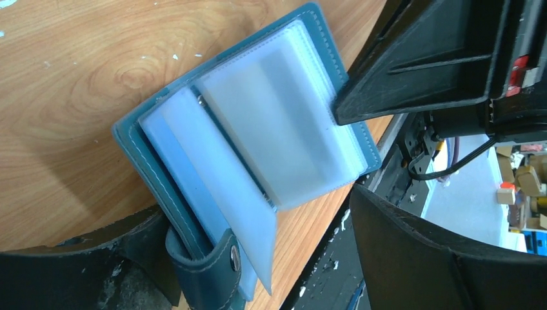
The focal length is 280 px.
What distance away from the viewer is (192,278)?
0.297 ft

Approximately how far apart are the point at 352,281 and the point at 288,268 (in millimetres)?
83

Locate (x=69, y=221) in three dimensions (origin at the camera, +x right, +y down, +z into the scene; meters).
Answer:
(-0.087, 0.027, 0.115)

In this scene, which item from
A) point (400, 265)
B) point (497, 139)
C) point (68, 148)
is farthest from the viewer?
point (497, 139)

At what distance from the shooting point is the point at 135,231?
0.083 m

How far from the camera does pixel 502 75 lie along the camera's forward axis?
0.140m

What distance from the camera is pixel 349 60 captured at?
0.878 feet

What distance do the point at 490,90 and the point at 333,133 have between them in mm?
86

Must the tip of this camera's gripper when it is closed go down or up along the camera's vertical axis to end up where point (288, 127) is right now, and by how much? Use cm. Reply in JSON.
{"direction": "up", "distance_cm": 3.4}

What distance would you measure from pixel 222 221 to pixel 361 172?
92mm

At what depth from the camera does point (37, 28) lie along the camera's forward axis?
0.112m

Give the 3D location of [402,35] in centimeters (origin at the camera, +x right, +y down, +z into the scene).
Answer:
(6.0, -5.9, 13.4)

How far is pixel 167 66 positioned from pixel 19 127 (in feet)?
0.225

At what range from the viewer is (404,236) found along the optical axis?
0.087 metres

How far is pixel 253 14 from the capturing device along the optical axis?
19.1 centimetres

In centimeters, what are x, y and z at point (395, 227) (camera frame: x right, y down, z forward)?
(3.9, 2.3, 9.3)

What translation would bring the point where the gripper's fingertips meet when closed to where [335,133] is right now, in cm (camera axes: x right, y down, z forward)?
(3.3, -3.1, 0.5)

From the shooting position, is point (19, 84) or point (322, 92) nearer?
point (19, 84)

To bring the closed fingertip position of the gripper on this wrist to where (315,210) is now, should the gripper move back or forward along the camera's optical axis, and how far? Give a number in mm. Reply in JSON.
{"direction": "forward", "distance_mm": 71}

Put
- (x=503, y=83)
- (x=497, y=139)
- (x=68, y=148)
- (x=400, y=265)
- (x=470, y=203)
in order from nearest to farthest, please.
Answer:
(x=400, y=265) < (x=68, y=148) < (x=503, y=83) < (x=497, y=139) < (x=470, y=203)

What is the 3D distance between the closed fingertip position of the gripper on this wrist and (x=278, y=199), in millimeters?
18

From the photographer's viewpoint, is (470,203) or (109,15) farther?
(470,203)

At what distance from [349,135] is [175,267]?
4.41 inches

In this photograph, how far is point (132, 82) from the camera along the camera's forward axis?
0.444 feet

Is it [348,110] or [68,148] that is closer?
[68,148]

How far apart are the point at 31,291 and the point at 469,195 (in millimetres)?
612

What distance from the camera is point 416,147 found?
0.341 metres
